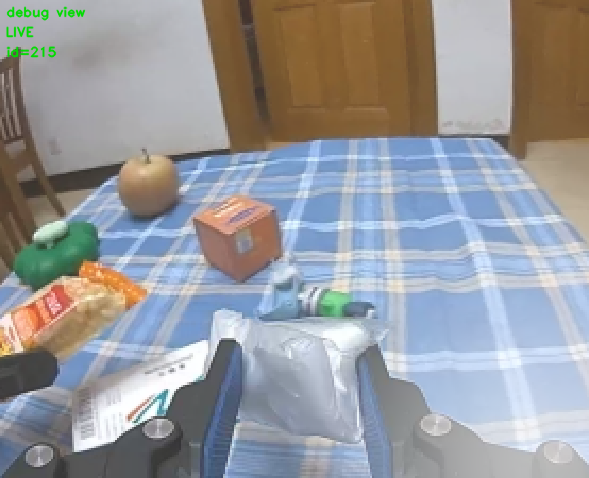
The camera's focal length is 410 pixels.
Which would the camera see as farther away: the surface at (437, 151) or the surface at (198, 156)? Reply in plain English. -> The surface at (198, 156) is deeper.
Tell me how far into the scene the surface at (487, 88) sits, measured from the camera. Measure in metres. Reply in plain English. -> Around 1.6 m.
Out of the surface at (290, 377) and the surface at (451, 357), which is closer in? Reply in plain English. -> The surface at (290, 377), it seems.
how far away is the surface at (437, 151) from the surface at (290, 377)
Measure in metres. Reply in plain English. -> Looks like 0.4 m.
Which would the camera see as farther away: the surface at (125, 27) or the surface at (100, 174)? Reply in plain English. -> The more distant is the surface at (100, 174).
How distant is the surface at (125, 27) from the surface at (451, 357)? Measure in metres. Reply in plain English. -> roughly 2.0 m
